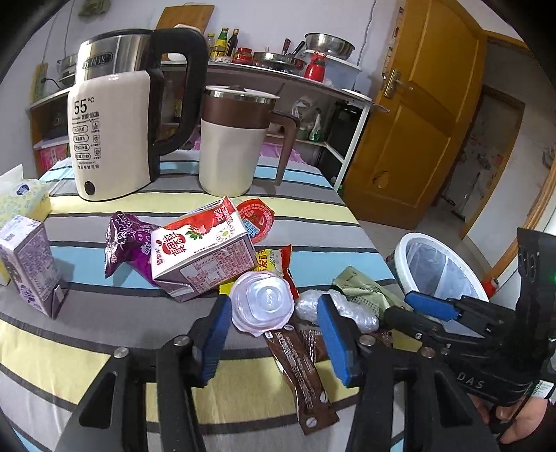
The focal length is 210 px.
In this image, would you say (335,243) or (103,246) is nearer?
(103,246)

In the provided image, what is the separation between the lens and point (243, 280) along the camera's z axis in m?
0.150

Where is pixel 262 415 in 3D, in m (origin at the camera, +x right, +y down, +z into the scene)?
(-0.009, 0.108, 0.102)

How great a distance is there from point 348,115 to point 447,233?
1736 millimetres

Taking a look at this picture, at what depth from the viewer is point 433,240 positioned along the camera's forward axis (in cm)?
33.2

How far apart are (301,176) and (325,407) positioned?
0.352 m

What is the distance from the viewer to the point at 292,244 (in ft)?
0.751

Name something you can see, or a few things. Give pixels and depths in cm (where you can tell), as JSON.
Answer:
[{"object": "clear plastic cup", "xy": [262, 303]}, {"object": "white kettle", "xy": [115, 132], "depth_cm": 16.8}, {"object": "purple wrapper", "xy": [125, 240], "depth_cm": 12.9}, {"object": "striped table", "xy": [70, 365]}, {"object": "purple carton", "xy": [30, 264]}, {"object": "tissue pack", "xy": [21, 198]}]

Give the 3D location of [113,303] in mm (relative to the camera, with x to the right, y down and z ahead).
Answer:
(-128, 48, 128)

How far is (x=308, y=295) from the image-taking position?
15.3cm

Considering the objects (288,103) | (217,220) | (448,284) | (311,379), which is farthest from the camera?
(288,103)

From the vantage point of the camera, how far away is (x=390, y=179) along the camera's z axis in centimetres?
116.0

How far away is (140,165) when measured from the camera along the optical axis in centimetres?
22.6

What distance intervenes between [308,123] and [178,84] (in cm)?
74.2

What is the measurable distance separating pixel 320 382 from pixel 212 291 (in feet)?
0.349

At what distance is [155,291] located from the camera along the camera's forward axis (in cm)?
14.8

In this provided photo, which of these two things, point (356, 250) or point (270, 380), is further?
point (356, 250)

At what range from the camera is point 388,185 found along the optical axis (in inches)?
46.75
